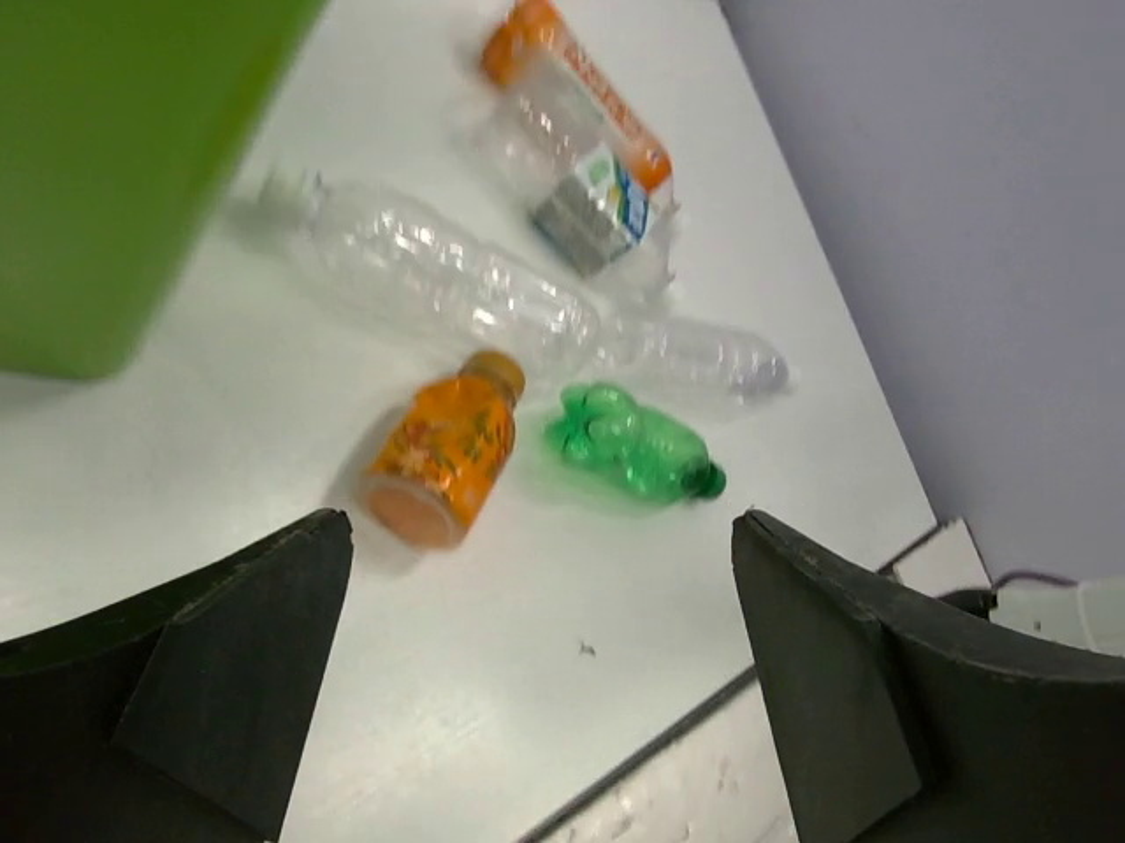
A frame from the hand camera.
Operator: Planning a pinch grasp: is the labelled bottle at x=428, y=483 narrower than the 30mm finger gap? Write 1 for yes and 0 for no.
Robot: 0
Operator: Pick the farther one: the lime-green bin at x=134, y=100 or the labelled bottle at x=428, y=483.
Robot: labelled bottle
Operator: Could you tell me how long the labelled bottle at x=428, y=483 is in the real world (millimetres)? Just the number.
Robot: 122
